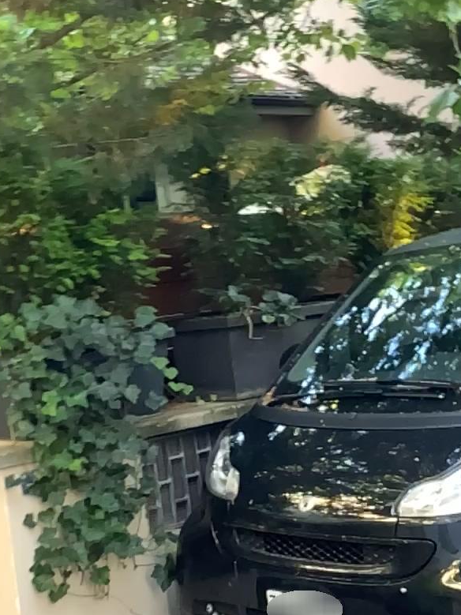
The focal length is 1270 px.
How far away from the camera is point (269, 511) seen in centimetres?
400

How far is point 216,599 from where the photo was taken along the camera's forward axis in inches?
170

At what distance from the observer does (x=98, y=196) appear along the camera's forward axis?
4679 millimetres

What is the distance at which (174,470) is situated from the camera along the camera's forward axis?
476 centimetres

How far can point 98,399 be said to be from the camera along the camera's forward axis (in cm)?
436

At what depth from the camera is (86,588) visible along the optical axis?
14.1 feet

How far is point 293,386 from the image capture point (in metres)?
4.64

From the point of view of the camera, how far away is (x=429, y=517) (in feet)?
11.8

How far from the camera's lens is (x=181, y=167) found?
15.8ft
